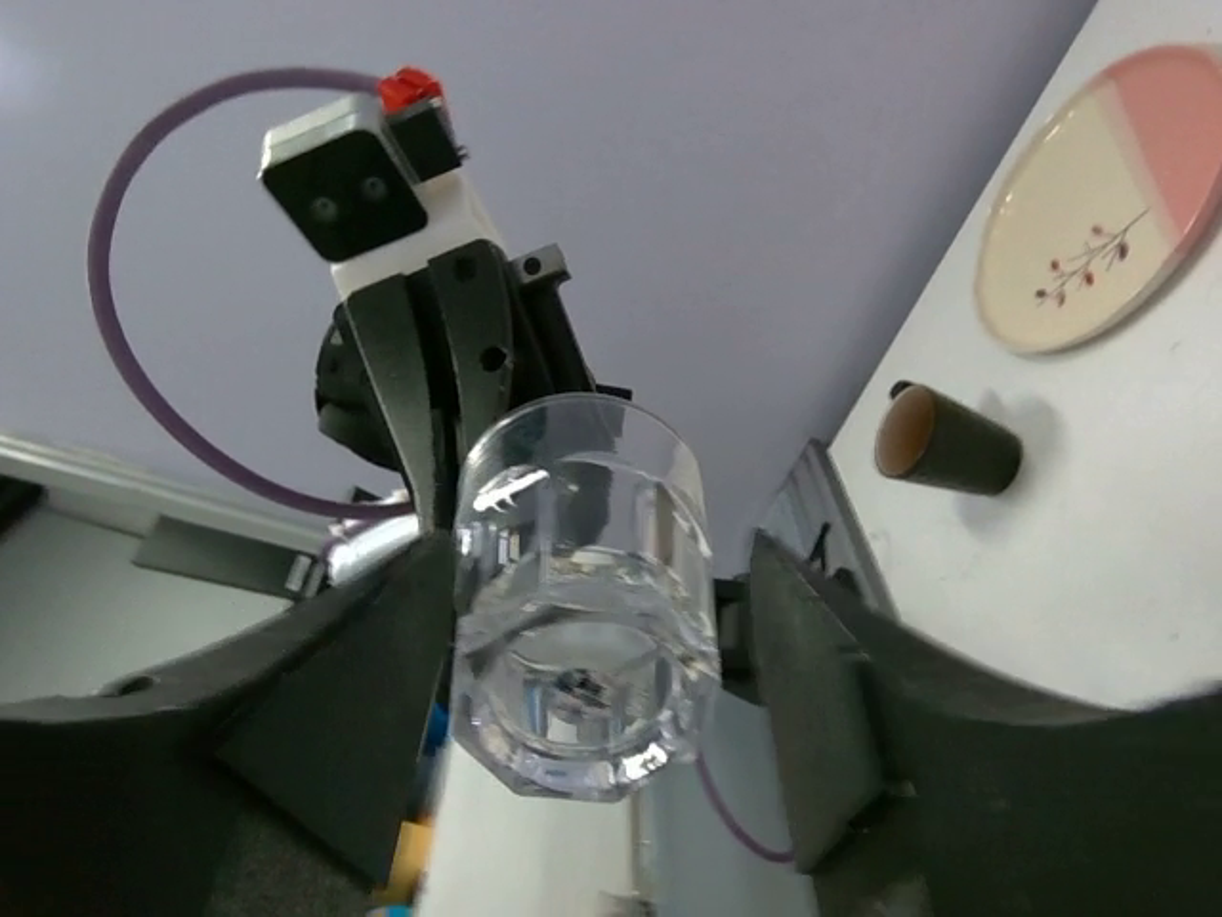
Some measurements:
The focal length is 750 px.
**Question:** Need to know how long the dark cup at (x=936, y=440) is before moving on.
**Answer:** 95 millimeters.

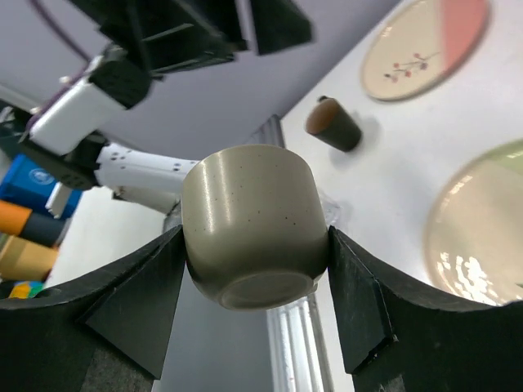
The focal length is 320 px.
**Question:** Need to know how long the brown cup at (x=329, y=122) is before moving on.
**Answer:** 94 millimeters.

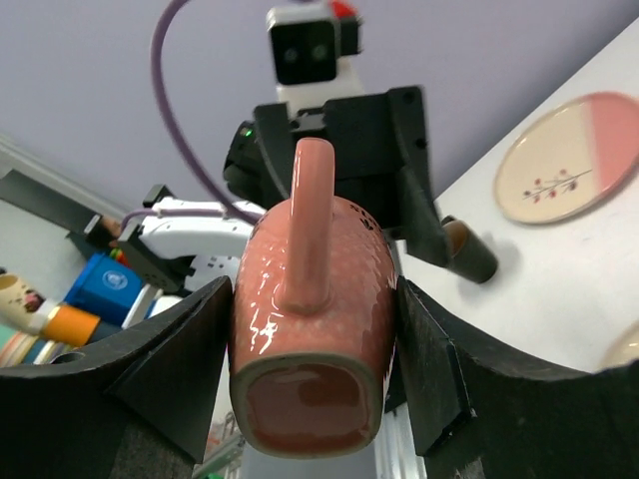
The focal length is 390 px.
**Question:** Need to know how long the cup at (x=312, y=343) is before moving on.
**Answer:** 94 millimeters.

